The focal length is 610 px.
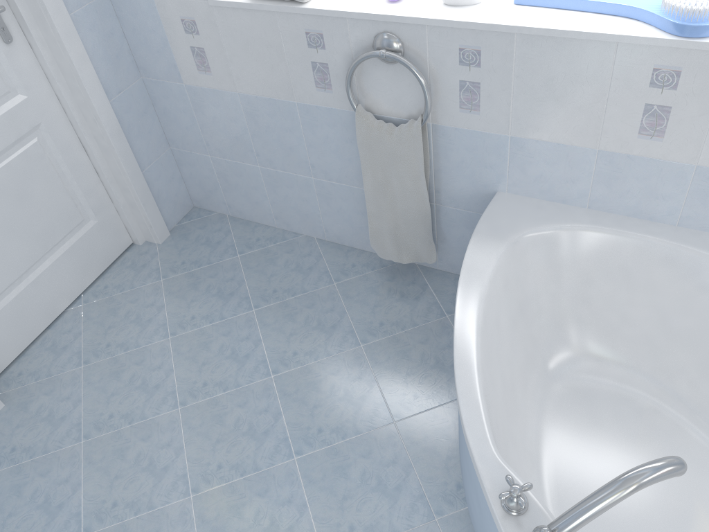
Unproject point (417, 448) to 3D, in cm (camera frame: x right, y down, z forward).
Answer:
(19, 56, 189)

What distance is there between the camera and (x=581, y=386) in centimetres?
194

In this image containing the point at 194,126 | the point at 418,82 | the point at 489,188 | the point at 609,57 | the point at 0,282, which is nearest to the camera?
the point at 609,57

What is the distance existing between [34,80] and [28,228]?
537 millimetres

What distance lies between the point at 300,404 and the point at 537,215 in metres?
0.98

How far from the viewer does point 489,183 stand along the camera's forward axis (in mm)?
2007

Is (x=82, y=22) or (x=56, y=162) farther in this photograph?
(x=56, y=162)

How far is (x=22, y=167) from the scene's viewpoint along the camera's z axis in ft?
7.21

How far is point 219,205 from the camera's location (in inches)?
110

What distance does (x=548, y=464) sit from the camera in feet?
5.85

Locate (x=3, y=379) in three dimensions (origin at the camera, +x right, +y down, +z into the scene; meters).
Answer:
(-1.32, 0.43, 2.30)

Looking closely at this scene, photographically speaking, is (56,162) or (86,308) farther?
(86,308)

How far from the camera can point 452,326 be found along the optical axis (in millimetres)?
2207

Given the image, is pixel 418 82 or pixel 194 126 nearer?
pixel 418 82

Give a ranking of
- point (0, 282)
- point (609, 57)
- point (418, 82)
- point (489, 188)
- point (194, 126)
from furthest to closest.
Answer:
point (194, 126)
point (0, 282)
point (489, 188)
point (418, 82)
point (609, 57)

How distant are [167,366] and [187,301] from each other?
0.32 m

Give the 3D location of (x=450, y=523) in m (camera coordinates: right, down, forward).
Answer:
(0.27, 0.72, 1.72)

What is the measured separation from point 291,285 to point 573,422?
3.80ft

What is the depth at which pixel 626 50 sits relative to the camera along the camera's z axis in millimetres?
1523

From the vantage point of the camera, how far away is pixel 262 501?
1838 mm

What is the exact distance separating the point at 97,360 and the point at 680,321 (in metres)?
2.00

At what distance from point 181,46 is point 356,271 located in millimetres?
1061

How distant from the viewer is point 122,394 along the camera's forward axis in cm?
218
